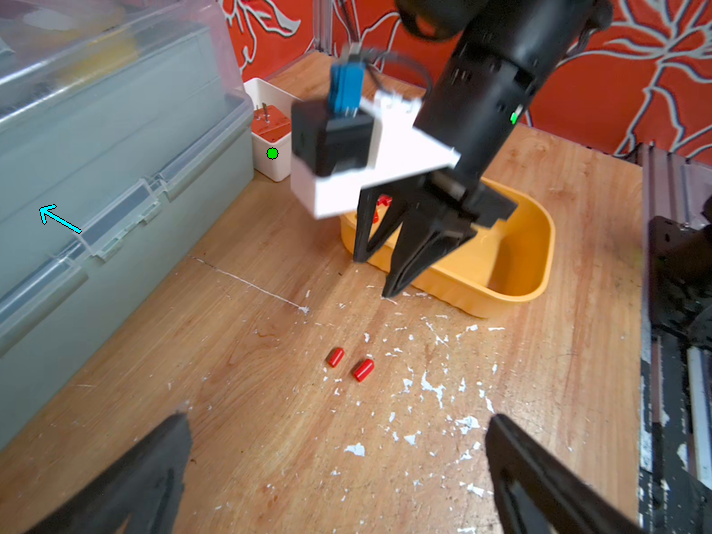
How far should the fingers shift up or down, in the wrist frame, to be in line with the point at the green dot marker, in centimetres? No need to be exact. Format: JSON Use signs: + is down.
{"down_cm": -2}
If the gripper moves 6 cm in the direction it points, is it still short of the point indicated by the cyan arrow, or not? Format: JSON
{"result": true}
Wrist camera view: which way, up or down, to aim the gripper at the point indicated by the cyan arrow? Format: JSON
{"result": "up"}
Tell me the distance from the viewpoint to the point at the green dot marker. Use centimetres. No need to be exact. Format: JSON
{"result_cm": 41}
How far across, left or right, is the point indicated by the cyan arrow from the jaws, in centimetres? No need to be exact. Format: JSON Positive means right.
{"right_cm": -22}
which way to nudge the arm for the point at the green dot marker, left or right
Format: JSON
{"result": "left"}
